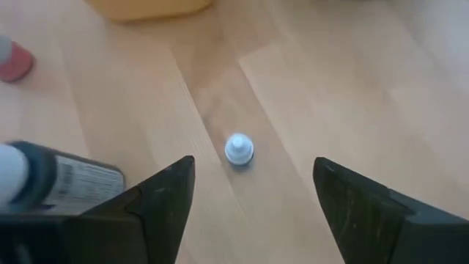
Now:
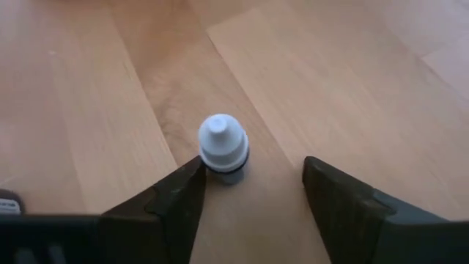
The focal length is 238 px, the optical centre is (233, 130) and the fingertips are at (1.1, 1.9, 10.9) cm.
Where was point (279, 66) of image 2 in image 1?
[287, 91]
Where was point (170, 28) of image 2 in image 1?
[212, 56]
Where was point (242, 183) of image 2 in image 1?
[251, 171]
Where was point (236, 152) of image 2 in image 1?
[246, 155]
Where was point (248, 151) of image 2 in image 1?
[253, 154]
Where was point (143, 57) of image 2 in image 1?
[192, 77]
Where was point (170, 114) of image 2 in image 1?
[212, 121]
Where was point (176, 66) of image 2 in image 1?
[216, 85]
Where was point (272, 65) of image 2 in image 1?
[282, 90]
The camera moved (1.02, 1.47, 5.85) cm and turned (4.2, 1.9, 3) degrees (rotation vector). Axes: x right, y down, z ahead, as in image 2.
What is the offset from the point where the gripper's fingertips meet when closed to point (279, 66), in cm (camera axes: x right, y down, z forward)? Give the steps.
Same point in image 1: (287, 91)
Lens distortion: small
Without the rotation = (287, 91) rotated by (-4.2, -1.9, -3) degrees = (277, 106)
Disparity in y = 106 − 66 = 40 px
Pixels from centre = 106 − 130 = -24 px
Depth = (focal length × move down − pixels from centre × move ahead) ÷ disparity = (238 × 1.47 − (-24) × 5.85) ÷ 40 = (349.86 − (-140.4)) ÷ 40 = 490.26 ÷ 40 = 12.3 cm
Right of the camera = (x − centre x) × depth ÷ focal length = (279 − 233) × 12.3 ÷ 238 = 2.4 cm
Down from the camera = (y − centre y) × depth ÷ focal length = (66 − 130) × 12.3 ÷ 238 = -3.3 cm
From the fingertips = (right, down, depth) − fingertips = (2.4, -3.3, 12.3) − (1.1, 1.9, 10.9) = (1.3, -5.2, 1.4) cm
Would the fingertips close on that exact spot? no
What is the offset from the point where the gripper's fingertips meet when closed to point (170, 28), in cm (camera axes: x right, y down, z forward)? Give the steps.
Same point in image 1: (212, 56)
Lens distortion: small
Without the rotation = (212, 56) rotated by (-4.2, -1.9, -3) degrees = (201, 76)
Disparity in y = 76 − 28 = 48 px
Pixels from centre = 76 − 130 = -54 px
Depth = (focal length × move down − pixels from centre × move ahead) ÷ disparity = (238 × 1.47 − (-54) × 5.85) ÷ 48 = (349.86 − (-315.9)) ÷ 48 = 665.76 ÷ 48 = 13.9 cm
Right of the camera = (x − centre x) × depth ÷ focal length = (170 − 233) × 13.9 ÷ 238 = -3.7 cm
Down from the camera = (y − centre y) × depth ÷ focal length = (28 − 130) × 13.9 ÷ 238 = -6.0 cm
From the fingertips = (right, down, depth) − fingertips = (-3.7, -6.0, 13.9) − (1.1, 1.9, 10.9) = (-4.8, -7.9, 3.0) cm
Would the fingertips close on that exact spot? no
